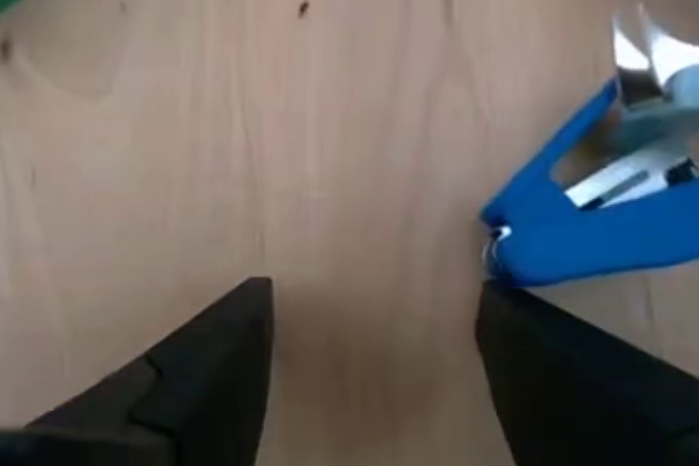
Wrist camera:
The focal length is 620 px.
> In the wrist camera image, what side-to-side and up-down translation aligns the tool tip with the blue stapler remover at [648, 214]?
1.4 inches right, then 0.9 inches up
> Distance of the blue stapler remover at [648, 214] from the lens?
3.5 inches
